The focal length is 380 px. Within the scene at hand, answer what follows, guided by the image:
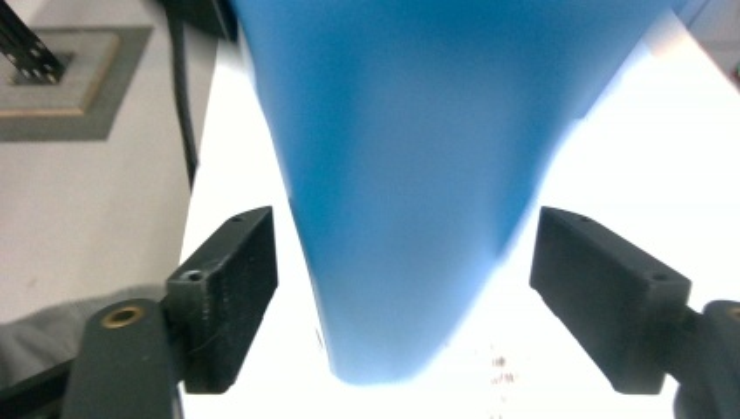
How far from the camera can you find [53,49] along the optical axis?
1408 millimetres

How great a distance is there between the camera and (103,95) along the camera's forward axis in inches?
51.91

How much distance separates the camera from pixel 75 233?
41.16 inches

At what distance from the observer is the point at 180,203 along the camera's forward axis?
1.09 meters

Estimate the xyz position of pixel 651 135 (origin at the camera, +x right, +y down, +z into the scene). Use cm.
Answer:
(28.1, -7.3, 37.5)

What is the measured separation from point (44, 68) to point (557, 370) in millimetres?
1738

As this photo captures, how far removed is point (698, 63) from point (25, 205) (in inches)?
60.65

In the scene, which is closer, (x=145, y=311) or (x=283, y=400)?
(x=145, y=311)

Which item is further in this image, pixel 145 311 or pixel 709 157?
pixel 709 157

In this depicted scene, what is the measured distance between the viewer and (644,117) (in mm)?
386

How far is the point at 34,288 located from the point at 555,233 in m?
1.27

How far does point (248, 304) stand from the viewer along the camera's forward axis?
82 millimetres

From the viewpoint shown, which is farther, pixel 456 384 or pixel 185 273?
pixel 456 384

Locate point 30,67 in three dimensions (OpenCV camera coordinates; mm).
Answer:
(-1159, -485, 1290)

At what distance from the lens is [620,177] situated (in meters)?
0.35

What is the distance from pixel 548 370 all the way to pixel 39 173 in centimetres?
145.4

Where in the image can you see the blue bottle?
(411, 166)

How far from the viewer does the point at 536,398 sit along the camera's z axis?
10.02 inches
